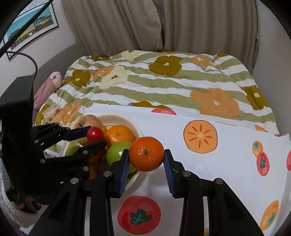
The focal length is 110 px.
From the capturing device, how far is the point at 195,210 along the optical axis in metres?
0.042

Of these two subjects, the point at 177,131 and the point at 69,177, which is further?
the point at 177,131

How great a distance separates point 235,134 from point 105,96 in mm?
714

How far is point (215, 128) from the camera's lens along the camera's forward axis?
0.738ft

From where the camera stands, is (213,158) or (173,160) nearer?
(173,160)

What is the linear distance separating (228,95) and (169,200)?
24.13 inches

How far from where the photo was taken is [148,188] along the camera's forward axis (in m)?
0.180

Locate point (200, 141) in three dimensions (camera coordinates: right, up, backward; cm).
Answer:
(11.8, -3.7, -21.5)

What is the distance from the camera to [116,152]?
15.4 cm

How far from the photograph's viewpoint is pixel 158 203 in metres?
0.160

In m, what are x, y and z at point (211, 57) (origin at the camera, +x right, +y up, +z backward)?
(0.638, 0.646, -0.789)

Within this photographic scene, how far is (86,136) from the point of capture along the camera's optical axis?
170mm

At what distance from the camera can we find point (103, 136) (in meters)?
0.179

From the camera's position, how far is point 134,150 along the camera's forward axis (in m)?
0.106

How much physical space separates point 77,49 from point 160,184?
1.618 m

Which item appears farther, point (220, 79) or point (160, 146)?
point (220, 79)

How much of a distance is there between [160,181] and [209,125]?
0.169 metres
